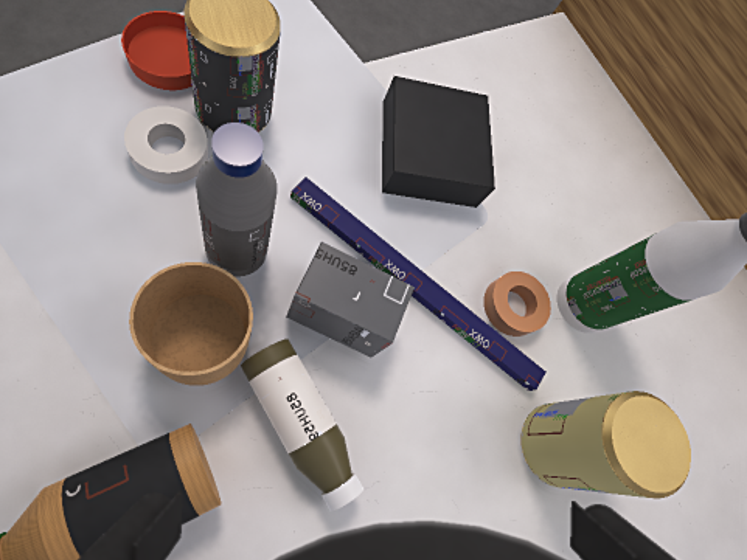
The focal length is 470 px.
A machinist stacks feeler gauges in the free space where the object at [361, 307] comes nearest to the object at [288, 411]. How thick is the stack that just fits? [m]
0.023m
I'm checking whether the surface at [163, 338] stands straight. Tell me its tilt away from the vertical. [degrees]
90°
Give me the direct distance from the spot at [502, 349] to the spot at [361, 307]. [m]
0.159m
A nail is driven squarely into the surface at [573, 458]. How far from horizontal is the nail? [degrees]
0°
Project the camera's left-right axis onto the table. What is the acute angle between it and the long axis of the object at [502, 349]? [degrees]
36°
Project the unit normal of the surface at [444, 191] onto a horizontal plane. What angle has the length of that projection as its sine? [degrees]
90°
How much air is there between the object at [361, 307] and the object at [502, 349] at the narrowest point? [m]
0.024m
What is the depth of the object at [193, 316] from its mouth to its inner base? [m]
0.065m
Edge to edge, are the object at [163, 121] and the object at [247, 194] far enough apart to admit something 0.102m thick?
No
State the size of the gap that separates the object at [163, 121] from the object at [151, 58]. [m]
0.032m
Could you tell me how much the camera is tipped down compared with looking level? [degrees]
64°
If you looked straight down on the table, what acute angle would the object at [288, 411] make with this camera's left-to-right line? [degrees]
57°
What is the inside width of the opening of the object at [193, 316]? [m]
0.078m
